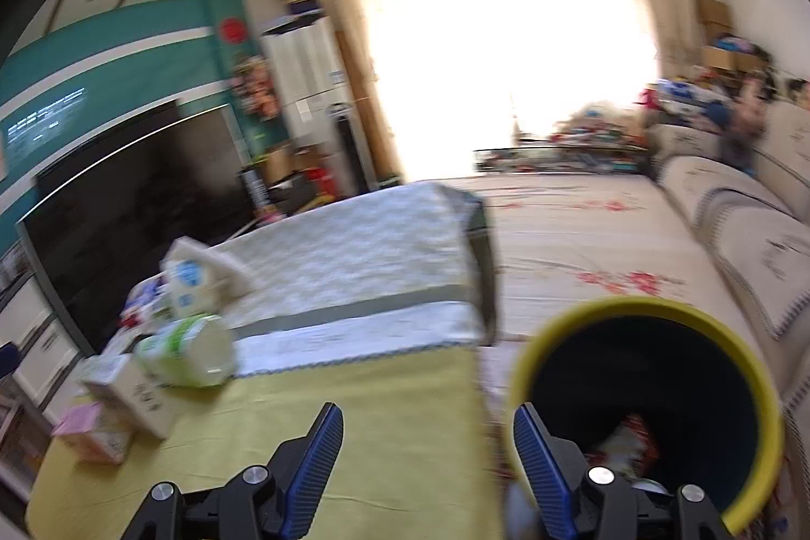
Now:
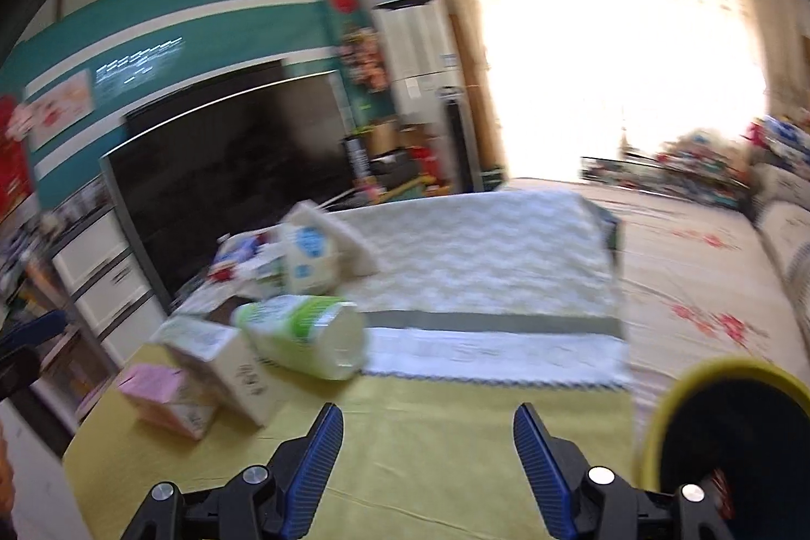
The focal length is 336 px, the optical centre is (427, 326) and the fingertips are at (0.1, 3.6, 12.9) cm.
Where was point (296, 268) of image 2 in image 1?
[179, 299]
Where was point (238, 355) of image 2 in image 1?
[133, 378]
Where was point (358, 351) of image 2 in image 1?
[228, 358]
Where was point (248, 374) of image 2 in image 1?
[143, 392]
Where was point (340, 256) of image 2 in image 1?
[221, 284]
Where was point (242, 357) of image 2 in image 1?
[137, 379]
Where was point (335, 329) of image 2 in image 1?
[202, 341]
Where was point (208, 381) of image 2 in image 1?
[118, 407]
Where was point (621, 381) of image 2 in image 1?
[456, 339]
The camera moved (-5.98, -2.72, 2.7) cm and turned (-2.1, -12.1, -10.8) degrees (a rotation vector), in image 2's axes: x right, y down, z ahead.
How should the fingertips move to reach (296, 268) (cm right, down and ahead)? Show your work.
Same point in image 1: (179, 299)
Lens distortion: too large to triangulate
Depth ≈ 29.8 cm
Right of the camera ≈ -12.4 cm
Down from the camera ≈ -5.5 cm
From the fingertips = (right, down, depth) - fingertips = (-12.4, -5.5, 29.8) - (0.1, 3.6, 12.9) = (-12.5, -9.1, 16.9) cm
Would the fingertips close on that exact spot? no
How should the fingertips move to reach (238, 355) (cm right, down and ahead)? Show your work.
Same point in image 1: (133, 378)
Lens distortion: too large to triangulate
Depth ≈ 19.5 cm
Right of the camera ≈ -12.4 cm
Down from the camera ≈ 1.9 cm
From the fingertips = (right, down, depth) - fingertips = (-12.4, 1.9, 19.5) - (0.1, 3.6, 12.9) = (-12.5, -1.7, 6.6) cm
Would the fingertips close on that exact spot? no
